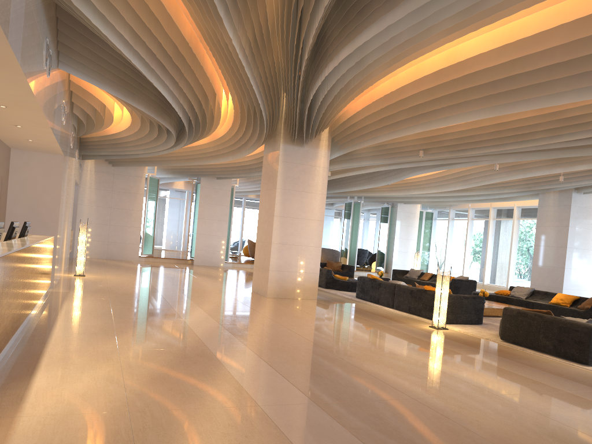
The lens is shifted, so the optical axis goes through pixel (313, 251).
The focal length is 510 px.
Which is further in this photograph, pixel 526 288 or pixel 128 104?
pixel 526 288

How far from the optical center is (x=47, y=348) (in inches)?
213

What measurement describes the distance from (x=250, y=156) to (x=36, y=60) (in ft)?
38.1

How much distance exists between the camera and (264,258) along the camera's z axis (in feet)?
39.6

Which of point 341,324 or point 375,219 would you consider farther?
point 375,219

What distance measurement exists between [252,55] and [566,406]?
548 centimetres

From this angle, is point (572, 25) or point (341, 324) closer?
point (572, 25)

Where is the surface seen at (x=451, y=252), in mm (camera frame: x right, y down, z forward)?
(6553, 36, 24336)

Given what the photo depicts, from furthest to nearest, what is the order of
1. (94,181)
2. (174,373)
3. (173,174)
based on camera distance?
(173,174) → (94,181) → (174,373)

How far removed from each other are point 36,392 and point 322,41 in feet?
16.5

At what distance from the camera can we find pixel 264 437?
3.53 meters

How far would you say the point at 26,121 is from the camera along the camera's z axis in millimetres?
6720

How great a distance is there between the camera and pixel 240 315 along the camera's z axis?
8788 millimetres

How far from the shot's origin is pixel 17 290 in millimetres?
5144

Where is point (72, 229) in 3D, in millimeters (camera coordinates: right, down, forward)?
(-8680, -805, 18450)

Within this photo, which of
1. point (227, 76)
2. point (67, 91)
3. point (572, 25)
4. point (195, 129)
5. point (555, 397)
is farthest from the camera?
point (195, 129)

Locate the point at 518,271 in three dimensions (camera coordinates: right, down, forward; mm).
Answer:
(8153, 790, 20436)

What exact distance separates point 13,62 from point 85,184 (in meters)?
16.1

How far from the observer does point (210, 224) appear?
2068 cm

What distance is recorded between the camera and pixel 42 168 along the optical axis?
32.2 feet

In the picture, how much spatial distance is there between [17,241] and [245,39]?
371 centimetres

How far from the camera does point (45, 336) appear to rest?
19.5 ft

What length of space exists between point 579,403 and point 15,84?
6301 millimetres
